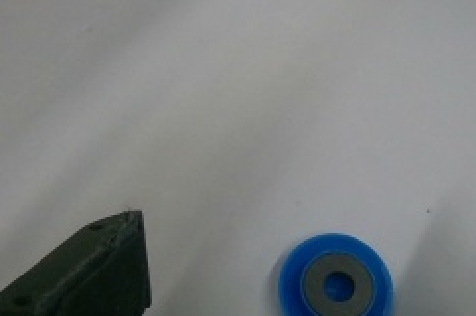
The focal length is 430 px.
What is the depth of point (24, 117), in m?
0.130
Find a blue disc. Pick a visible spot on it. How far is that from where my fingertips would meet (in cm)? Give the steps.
Where the fingertips would meet: pixel (335, 232), depth ~ 11.4 cm
Blue disc: pixel (334, 285), depth ~ 11.2 cm
Ahead = object depth - fingertip depth = 11.2 - 11.4 = -0.2 cm
Right of the fingertips ~ 0.0 cm
Down from the fingertips ~ 1.4 cm
Distance = sqrt(ahead**2 + right**2 + down**2) = sqrt((-0.2)**2 + 0.0**2 + 1.4**2) = 1.4 cm
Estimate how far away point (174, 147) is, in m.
0.131
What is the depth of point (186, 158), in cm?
13.0
